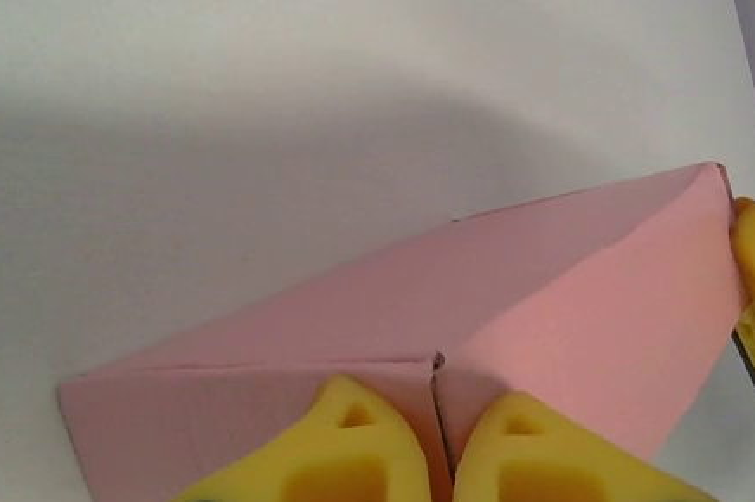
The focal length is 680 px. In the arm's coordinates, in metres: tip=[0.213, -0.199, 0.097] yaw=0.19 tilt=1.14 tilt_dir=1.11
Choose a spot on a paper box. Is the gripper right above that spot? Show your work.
Paper box: pixel (553, 303)
Spot straight below the gripper: (132, 429)
Gap right in the picture ≈ 0.015 m
Gap up in the picture ≈ 0.020 m
Picture right, in the arm's axes = (cos(yaw), sin(yaw)) = (cos(0.19), sin(0.19)) = (0.982, 0.189)
Picture up, in the arm's axes = (-sin(yaw), cos(yaw)) = (-0.189, 0.982)
Move = gap right × picture right + gap up × picture up = 0.015 × (0.982, 0.189) + 0.020 × (-0.189, 0.982) = (0.011, 0.022) m
New position = tip + move = (0.213, -0.199) + (0.011, 0.022) = (0.224, -0.177) m
Distance to move = √(0.011² + 0.022²) = 0.025 m
Lined up (within 0.02 m)? 0.025 ≥ 0.02, so no
